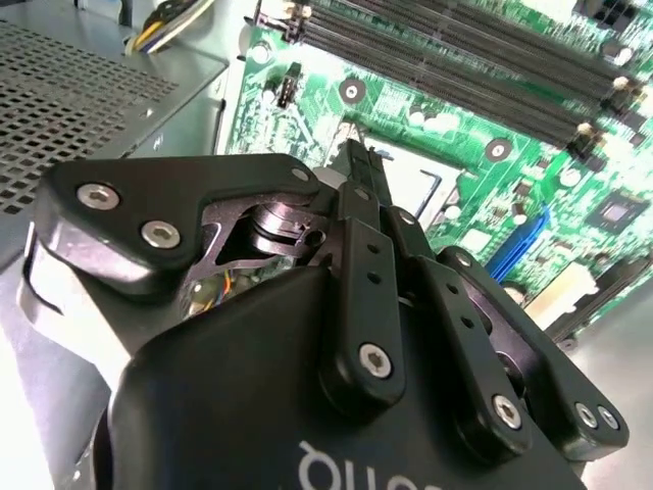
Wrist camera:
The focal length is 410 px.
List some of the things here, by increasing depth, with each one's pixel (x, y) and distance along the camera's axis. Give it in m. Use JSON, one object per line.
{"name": "perforated metal panel", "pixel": [59, 101], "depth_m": 0.131}
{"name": "silver metal computer case", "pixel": [68, 89], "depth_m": 0.137}
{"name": "black memory slot", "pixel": [491, 23], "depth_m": 0.157}
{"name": "black memory slot", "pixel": [570, 81], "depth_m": 0.165}
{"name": "black memory slot", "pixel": [433, 75], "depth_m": 0.171}
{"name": "green circuit board", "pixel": [492, 159], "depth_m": 0.197}

